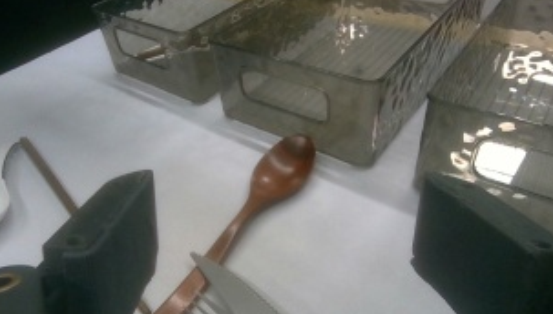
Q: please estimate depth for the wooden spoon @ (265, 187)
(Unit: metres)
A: 0.28
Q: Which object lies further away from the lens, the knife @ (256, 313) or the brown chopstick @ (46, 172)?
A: brown chopstick
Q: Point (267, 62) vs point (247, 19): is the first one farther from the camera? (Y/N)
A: N.
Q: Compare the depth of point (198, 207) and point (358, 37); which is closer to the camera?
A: point (198, 207)
